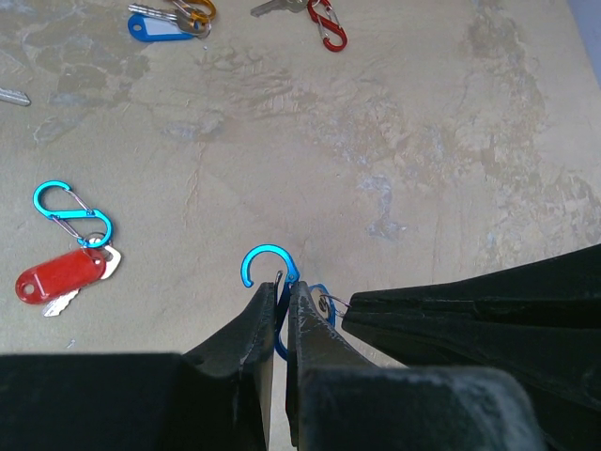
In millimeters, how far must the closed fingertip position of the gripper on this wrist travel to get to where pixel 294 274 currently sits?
8

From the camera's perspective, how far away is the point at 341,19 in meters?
0.323

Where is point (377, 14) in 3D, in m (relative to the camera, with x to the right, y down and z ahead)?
(0.067, -0.200, 0.338)

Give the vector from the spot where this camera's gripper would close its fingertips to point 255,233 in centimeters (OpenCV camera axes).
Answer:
(-2.8, -2.1, 11.8)

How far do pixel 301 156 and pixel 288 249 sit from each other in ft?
0.245

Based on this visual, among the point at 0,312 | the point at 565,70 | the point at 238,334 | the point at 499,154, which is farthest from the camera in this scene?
the point at 565,70

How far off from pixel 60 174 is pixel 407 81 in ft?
0.952

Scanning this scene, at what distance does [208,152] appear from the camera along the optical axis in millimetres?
264

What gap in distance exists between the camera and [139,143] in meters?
0.249

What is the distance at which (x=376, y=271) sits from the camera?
0.294m

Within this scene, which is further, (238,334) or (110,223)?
(110,223)

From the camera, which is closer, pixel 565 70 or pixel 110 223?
pixel 110 223

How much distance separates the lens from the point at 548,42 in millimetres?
417

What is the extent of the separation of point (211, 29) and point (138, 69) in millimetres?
66

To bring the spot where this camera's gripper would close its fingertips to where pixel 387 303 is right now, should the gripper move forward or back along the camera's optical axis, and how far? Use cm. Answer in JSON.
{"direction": "back", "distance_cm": 2.8}

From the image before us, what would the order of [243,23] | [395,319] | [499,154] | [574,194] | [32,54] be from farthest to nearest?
[574,194] → [499,154] → [243,23] → [32,54] → [395,319]

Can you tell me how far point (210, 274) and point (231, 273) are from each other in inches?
0.56

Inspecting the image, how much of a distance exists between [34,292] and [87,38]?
0.567ft

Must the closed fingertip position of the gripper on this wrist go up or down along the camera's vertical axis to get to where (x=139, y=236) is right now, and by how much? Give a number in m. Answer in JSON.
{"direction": "up", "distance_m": 0.020}

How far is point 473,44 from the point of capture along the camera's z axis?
1.230 feet

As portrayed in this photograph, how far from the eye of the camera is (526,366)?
82 millimetres

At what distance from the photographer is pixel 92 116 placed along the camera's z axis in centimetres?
24.1

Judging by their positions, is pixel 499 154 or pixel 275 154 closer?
pixel 275 154

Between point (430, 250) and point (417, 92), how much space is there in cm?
14.8

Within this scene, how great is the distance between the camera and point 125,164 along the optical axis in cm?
24.4

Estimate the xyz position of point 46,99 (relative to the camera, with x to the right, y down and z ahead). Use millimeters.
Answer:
(-168, -84, 234)

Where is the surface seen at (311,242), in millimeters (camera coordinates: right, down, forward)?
(5, 11, 279)
